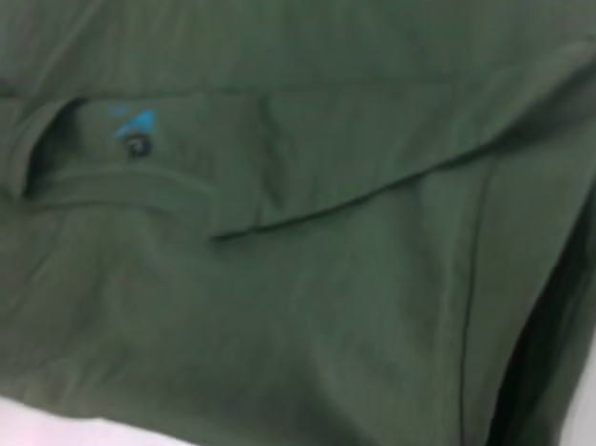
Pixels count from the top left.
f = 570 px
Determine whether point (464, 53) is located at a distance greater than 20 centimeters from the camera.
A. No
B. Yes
B.
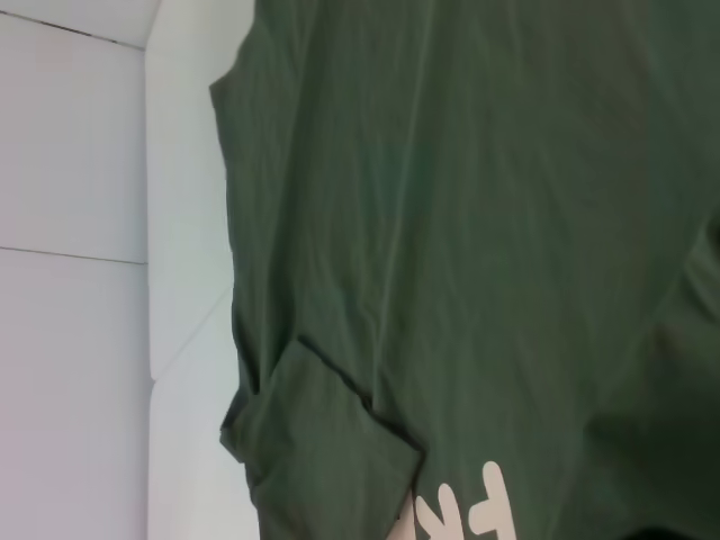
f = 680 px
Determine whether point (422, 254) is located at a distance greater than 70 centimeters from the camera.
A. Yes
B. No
B.
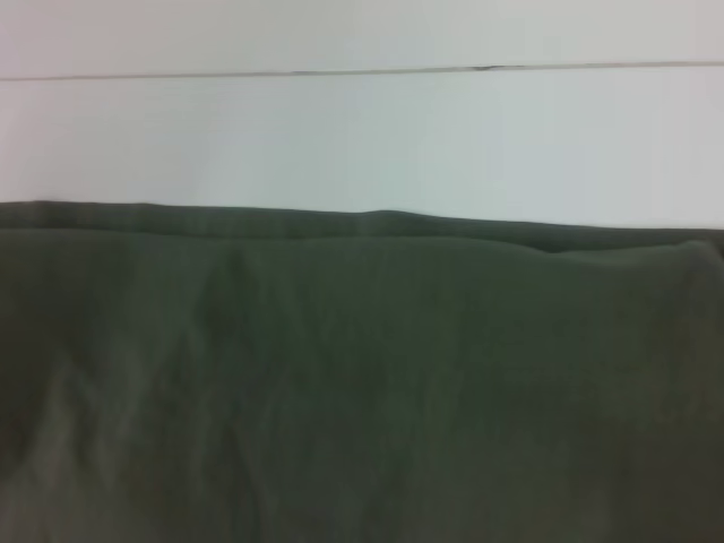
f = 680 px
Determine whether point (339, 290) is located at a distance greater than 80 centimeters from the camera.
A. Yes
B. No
B.
